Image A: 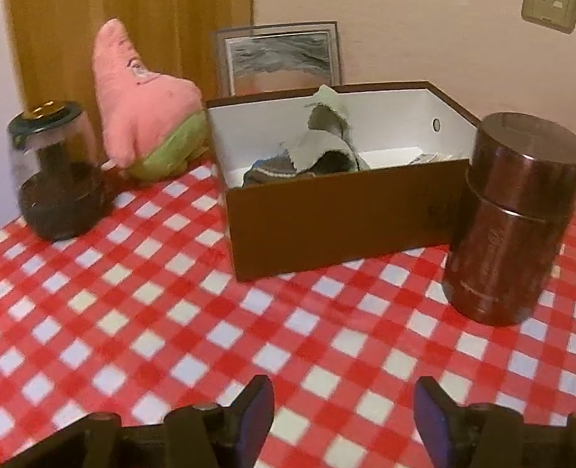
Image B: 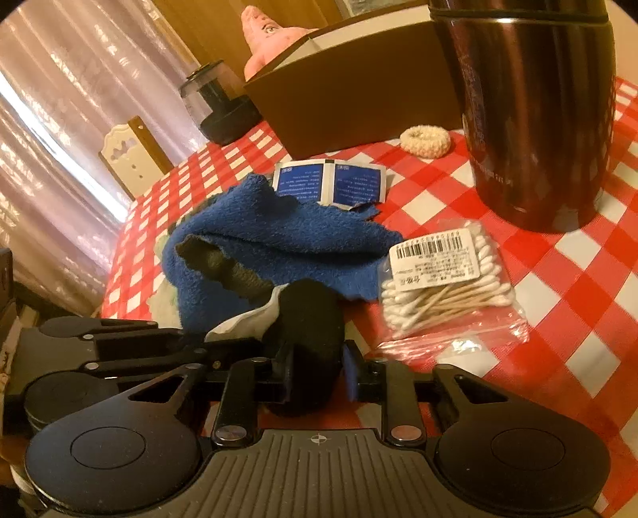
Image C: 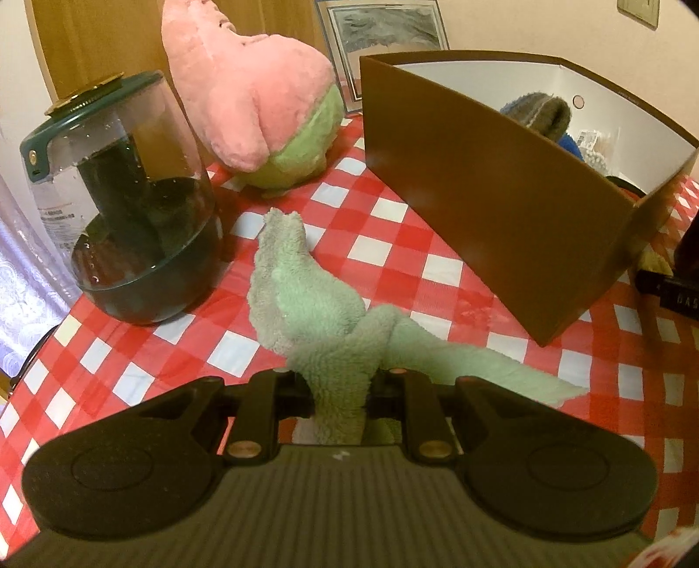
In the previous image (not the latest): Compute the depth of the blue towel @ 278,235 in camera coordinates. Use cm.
It's 19.2 cm away.

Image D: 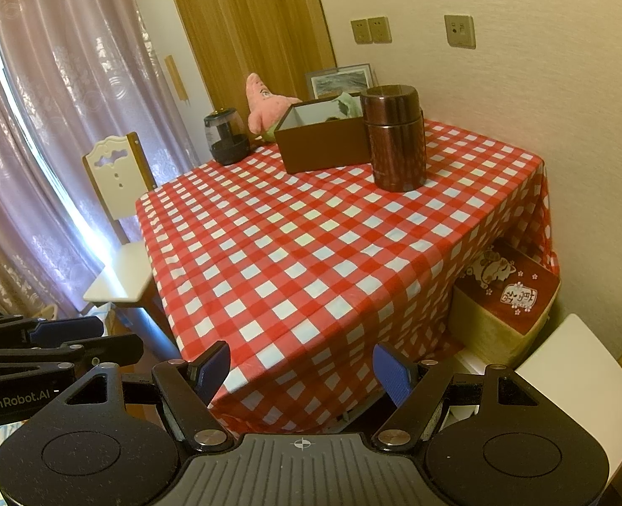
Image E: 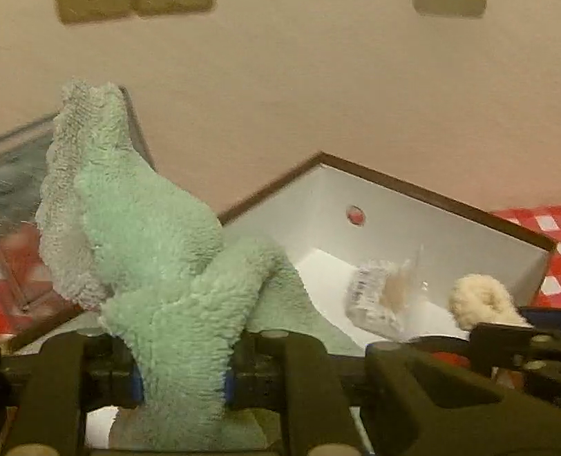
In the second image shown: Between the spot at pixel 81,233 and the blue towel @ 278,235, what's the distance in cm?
Roughly 175.1 cm in a straight line.

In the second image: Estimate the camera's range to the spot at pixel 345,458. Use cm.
Around 5.0 cm.

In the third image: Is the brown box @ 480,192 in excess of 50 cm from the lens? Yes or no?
No.

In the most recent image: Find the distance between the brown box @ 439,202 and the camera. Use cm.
Estimated at 44.0 cm.

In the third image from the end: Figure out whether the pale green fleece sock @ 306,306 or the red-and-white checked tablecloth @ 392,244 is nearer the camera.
Should be the pale green fleece sock.

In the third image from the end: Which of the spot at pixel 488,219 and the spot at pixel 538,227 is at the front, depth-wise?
The spot at pixel 538,227, it seems.

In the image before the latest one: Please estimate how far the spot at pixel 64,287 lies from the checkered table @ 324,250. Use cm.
Straight line: 191.2 cm.

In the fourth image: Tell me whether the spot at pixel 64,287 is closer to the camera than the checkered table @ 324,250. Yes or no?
No.

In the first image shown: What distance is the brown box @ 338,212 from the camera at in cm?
Approximately 48.1 cm.

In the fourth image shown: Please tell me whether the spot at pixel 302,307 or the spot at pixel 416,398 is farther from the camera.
The spot at pixel 302,307.

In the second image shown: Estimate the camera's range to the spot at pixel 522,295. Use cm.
The camera is 14.6 cm from the spot at pixel 522,295.

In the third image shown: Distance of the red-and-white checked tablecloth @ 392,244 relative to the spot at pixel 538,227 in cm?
Roughly 11.6 cm.

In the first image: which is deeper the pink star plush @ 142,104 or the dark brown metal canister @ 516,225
The pink star plush, it's more distant.

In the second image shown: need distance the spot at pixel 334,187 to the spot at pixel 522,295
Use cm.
Close to 16.3 cm.

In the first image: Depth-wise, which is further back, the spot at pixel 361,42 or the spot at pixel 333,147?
the spot at pixel 361,42

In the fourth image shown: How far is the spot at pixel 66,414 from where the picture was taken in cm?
4.8 cm.

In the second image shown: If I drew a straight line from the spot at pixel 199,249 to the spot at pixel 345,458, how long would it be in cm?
Best guess: 16.1 cm.

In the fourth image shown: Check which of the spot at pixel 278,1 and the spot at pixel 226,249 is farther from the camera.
The spot at pixel 278,1 lies farther out.

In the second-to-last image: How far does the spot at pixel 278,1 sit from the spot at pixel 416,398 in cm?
Estimated: 117.7 cm.

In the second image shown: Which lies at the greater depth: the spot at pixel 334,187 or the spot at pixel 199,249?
The spot at pixel 334,187, I'd say.

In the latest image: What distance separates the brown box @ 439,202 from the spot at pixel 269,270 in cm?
It's about 32.8 cm.

